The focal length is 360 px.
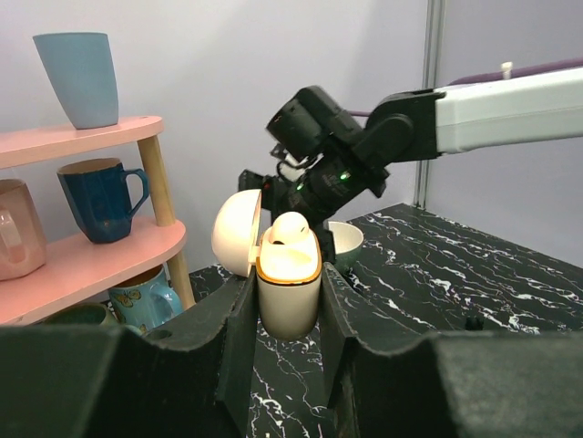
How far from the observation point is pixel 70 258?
48.4 cm

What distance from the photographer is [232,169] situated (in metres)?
0.779

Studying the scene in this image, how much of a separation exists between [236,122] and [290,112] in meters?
0.425

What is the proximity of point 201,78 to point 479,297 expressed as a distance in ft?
2.188

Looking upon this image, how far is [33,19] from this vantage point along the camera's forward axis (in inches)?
20.90

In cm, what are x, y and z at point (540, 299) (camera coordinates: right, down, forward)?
(44.6, 13.9, 63.2)

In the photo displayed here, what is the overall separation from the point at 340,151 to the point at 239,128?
17.70 inches

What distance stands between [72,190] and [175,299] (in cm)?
20.3

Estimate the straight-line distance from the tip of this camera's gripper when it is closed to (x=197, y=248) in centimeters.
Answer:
68.3

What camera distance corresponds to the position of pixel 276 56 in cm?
74.5

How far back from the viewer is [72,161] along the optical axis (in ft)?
1.993

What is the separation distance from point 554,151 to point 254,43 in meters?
0.675

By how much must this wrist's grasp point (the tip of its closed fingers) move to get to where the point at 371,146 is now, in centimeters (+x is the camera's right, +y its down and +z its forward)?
(7.4, -8.9, 17.8)

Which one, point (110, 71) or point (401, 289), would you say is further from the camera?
point (401, 289)

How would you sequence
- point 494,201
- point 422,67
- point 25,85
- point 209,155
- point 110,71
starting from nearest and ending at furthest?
point 110,71
point 25,85
point 209,155
point 494,201
point 422,67

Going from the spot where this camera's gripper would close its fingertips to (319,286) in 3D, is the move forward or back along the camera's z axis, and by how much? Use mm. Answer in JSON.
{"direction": "back", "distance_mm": 30}

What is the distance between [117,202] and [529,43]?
86.4 cm

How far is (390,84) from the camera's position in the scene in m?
0.925

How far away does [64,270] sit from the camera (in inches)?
17.92

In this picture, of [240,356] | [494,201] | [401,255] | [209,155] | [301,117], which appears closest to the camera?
[240,356]

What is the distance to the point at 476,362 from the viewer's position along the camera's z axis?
0.032 meters

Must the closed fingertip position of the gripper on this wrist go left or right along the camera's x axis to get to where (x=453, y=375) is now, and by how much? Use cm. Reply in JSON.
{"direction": "right", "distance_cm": 1.6}

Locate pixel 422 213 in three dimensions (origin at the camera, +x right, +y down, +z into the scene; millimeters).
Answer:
(369, -24, 1011)

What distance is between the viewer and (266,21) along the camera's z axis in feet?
2.329

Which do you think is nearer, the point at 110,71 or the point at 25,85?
the point at 110,71

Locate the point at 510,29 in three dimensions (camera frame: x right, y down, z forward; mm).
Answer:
(477, -422, 769)

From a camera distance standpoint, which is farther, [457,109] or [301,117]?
[301,117]
